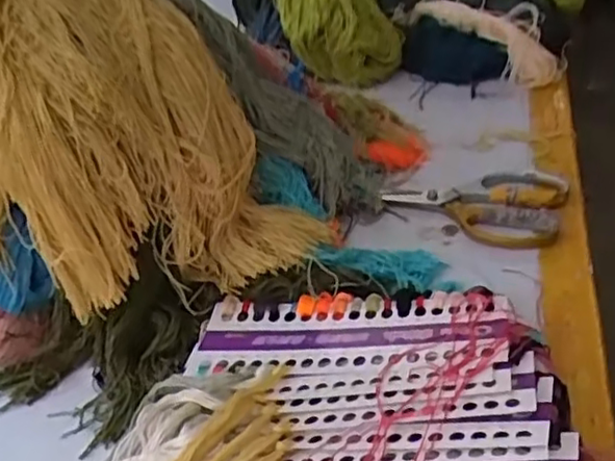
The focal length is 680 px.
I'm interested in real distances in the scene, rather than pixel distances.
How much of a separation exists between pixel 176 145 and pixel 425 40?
21.41 inches

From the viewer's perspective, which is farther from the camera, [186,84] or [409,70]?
[409,70]

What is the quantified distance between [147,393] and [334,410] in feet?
0.530

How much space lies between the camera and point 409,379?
464 millimetres

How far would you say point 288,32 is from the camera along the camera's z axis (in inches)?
37.04

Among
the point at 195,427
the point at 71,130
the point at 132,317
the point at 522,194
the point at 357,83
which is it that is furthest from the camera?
the point at 357,83

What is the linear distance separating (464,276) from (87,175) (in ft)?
1.038

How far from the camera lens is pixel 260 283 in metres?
0.590

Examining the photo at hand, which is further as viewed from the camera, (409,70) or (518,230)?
(409,70)

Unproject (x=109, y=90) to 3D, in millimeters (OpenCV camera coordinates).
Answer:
(-138, -97, 530)

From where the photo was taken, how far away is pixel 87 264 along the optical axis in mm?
549

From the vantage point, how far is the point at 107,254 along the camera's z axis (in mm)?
553

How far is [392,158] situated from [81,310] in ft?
1.204

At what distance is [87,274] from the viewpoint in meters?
0.554

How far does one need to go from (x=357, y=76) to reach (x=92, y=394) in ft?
1.807

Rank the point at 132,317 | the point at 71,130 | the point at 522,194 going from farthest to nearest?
the point at 522,194 > the point at 132,317 > the point at 71,130

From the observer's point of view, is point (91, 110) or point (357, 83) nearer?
point (91, 110)

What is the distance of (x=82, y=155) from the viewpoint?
53.0cm

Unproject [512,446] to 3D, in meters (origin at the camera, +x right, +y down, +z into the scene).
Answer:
(0.120, 0.127, 0.376)

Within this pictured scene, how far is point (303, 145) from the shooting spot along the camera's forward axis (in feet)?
2.231

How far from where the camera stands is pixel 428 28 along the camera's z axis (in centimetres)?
98.8

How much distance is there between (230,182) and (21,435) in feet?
0.847

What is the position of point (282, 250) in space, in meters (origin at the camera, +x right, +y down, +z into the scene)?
(-0.019, 0.019, 0.591)
